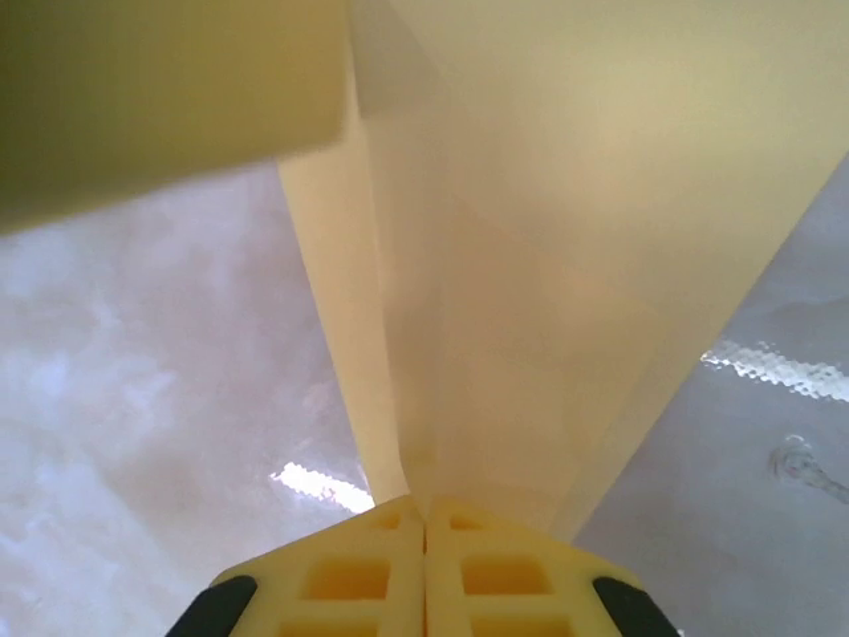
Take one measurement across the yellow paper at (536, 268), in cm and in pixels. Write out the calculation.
Actual size ≈ 8.3 cm
Edges: (308, 268), (762, 268)
Size in the image = 762 - 308 = 454 px
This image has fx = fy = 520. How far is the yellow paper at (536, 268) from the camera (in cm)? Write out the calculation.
Distance = focal length * actual size / size in the image = 520 * 8.3 / 454 = 9.5 cm
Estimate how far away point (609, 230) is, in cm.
9.2
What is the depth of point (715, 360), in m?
0.089
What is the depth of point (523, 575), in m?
0.071
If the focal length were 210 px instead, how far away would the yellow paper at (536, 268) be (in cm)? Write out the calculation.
Distance = focal length * actual size / size in the image = 210 * 8.3 / 454 = 3.8 cm
